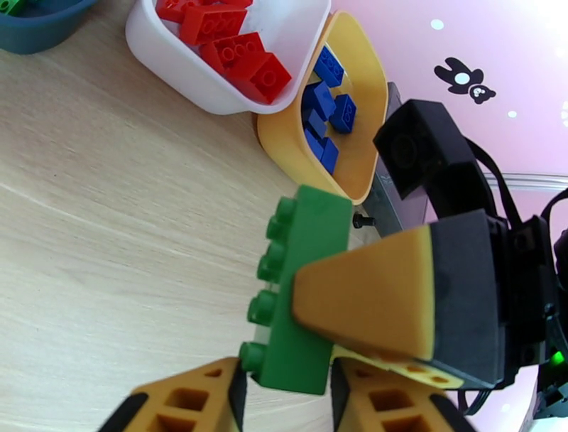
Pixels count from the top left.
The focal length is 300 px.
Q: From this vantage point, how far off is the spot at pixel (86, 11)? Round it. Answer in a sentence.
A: It's roughly 14 centimetres from the lens.
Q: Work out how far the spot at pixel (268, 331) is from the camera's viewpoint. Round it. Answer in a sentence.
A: The camera is 8 centimetres from the spot at pixel (268, 331).
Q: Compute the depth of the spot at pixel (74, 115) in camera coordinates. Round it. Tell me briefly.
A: Estimated at 16 centimetres.
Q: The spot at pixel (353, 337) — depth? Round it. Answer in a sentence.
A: It's 7 centimetres away.
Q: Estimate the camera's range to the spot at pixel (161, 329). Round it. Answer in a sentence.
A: Its depth is about 22 centimetres.
